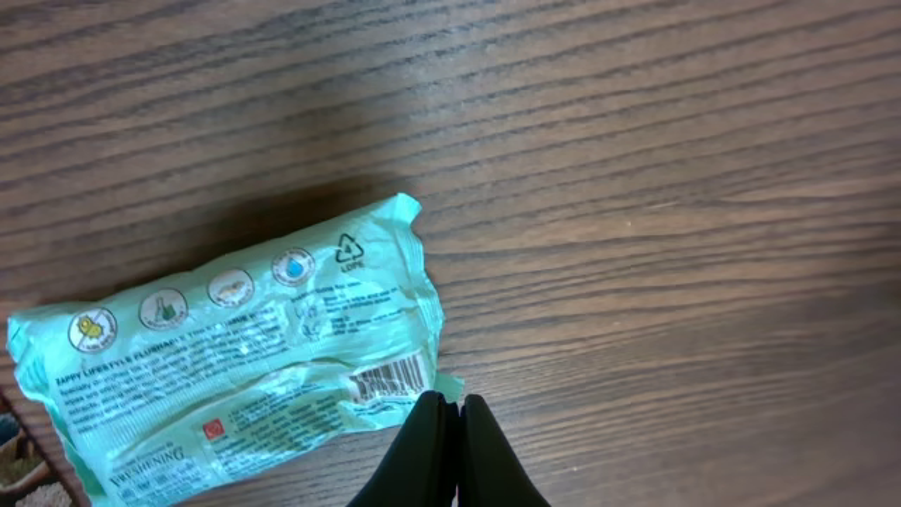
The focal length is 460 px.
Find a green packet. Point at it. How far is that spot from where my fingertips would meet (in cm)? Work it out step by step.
Where the fingertips would meet: at (447, 416), depth ≈ 9.5 cm
Green packet: at (199, 375), depth ≈ 14.0 cm
Forward = object depth - fingertip depth = 14.0 - 9.5 = 4.5 cm
Right of the fingertips ≈ -7.7 cm
Down from the fingertips ≈ 0.3 cm
Distance = √(forward² + right² + down²) = √(4.5² + (-7.7)² + 0.3²) = 8.9 cm
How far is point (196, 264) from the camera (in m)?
0.156
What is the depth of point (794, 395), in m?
0.224
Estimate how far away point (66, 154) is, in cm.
14.0
